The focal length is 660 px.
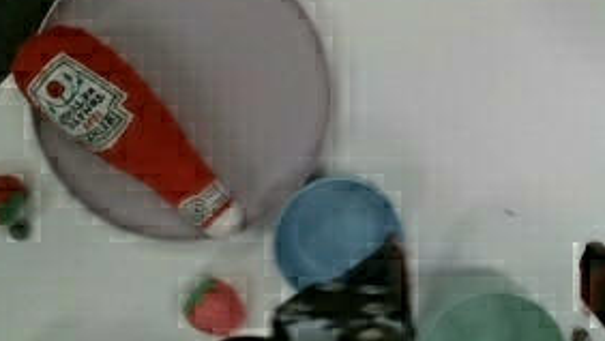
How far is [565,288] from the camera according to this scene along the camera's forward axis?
0.544 m

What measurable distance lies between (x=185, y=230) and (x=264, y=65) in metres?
0.151

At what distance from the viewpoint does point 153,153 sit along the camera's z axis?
503 mm

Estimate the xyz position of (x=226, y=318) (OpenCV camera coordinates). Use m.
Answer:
(-0.062, 0.121, 0.557)

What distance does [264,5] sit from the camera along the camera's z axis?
543 mm

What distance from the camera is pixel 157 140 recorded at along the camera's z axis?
0.503m

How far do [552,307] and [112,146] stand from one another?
37.5cm

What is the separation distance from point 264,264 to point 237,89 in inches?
5.85

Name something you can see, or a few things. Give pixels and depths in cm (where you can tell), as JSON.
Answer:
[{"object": "grey plate", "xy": [226, 37]}, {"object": "ketchup bottle", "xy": [123, 129], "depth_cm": 49.5}]

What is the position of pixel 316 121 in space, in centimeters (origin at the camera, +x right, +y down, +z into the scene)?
(1.1, -4.1, 54.3)

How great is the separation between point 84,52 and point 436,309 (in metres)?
0.341

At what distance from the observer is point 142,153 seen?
0.501 m

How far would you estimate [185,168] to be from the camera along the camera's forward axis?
511 millimetres

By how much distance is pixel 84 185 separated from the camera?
0.565 m

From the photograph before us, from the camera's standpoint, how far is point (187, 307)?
0.570m
